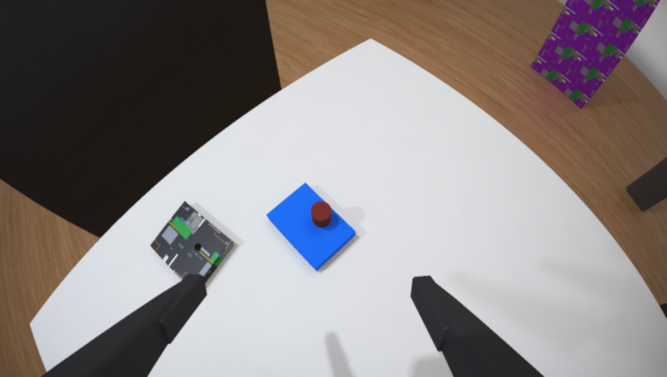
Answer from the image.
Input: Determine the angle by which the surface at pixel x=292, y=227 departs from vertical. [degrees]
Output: Roughly 90°
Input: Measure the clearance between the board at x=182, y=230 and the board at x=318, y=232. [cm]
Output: Roughly 4.3 cm
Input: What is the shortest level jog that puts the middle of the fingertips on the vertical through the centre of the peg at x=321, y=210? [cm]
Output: Roughly 8.0 cm
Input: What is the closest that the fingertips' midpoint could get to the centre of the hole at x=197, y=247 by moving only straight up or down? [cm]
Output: Roughly 13.2 cm
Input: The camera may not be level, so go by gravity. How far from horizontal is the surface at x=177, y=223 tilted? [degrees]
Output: Roughly 0°
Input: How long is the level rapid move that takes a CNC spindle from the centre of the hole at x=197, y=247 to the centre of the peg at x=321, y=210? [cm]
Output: Roughly 12.8 cm
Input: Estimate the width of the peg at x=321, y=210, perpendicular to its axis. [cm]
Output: Roughly 1.9 cm
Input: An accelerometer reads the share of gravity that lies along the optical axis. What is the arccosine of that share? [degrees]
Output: Roughly 26°
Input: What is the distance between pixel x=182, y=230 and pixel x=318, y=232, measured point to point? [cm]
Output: Roughly 14.2 cm
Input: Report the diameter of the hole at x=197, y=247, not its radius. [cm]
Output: Roughly 0.8 cm
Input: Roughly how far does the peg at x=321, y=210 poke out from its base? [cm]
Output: Roughly 2.0 cm
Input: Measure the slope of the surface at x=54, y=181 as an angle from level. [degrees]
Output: Roughly 90°
